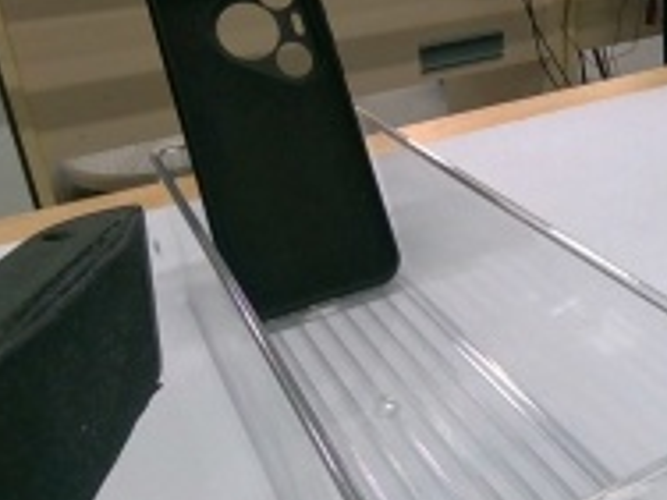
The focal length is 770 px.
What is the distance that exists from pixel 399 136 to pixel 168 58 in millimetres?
107

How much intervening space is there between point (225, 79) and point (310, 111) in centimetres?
4.1

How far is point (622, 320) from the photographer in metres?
0.209

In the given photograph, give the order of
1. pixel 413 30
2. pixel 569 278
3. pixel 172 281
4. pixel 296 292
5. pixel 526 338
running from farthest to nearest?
pixel 413 30, pixel 172 281, pixel 296 292, pixel 526 338, pixel 569 278

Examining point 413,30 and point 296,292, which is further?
point 413,30

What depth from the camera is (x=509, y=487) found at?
246 millimetres

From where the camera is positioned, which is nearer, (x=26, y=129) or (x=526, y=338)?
(x=526, y=338)

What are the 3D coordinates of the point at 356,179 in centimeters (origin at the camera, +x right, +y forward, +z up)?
(1.2, 36.0, 3.3)

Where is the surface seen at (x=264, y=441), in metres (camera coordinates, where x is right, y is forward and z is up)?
(-0.021, 0.258, -0.061)

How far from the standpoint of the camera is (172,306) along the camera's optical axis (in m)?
0.376

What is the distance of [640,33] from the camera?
5.923ft

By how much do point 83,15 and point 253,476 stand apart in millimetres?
1278

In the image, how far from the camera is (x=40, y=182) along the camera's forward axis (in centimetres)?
146.5

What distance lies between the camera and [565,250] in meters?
0.225

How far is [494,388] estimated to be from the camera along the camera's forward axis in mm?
287

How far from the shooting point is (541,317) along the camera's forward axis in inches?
9.95

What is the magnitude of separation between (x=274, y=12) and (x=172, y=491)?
21.5cm

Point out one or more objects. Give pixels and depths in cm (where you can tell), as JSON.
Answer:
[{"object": "long clear plastic tray", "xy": [477, 384]}, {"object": "black phone case", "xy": [274, 140], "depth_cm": 35.4}]
